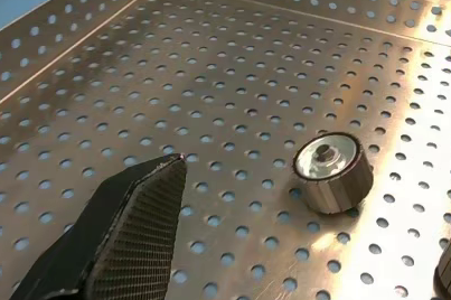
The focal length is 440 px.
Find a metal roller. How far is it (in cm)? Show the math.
Pixel: (331, 167)
Opposite edges: (317, 138), (349, 207)
Size in the image = √((349 − 317)² + (207 − 138)²) = 76 px
Real size ≈ 3.6 cm
Distance = focal length × real size ÷ size in the image = 440 × 3.6 ÷ 76 = 20.8 cm
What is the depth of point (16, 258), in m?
0.191
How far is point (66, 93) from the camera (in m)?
0.271
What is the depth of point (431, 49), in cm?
31.6
